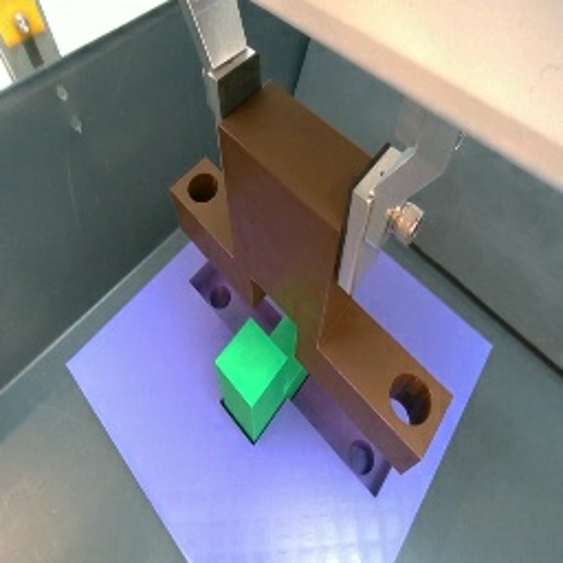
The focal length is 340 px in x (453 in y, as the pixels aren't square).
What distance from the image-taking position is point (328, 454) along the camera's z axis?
229mm

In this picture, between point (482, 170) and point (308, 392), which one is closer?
point (308, 392)

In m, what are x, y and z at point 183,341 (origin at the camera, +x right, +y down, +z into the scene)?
(-0.069, 0.034, 0.259)

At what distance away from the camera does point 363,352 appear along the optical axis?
17.4 cm

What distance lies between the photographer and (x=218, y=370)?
0.647ft

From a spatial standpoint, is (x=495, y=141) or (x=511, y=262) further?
(x=511, y=262)

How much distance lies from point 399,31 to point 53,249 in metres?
0.31

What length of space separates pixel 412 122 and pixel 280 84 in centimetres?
34.4

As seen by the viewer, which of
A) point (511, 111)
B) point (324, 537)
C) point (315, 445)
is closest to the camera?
point (511, 111)

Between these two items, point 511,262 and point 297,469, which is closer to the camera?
point 297,469

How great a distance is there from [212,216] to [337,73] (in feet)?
0.86

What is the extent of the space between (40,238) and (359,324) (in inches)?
10.21

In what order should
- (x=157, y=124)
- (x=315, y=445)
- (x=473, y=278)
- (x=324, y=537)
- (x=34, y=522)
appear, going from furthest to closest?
(x=473, y=278)
(x=157, y=124)
(x=34, y=522)
(x=315, y=445)
(x=324, y=537)

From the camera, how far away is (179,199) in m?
0.21

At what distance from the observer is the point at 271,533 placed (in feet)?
0.68

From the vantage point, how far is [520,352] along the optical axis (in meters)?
0.32

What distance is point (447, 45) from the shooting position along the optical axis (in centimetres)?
6.4

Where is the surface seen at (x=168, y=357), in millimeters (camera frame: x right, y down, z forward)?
(-79, 42, 253)

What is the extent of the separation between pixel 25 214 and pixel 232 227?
19.5cm

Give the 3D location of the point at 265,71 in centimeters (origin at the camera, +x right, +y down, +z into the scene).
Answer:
(-1.1, -17.7, 38.4)

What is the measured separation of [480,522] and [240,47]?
0.30m

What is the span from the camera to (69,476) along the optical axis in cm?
26.6

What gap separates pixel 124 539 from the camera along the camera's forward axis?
0.817 ft
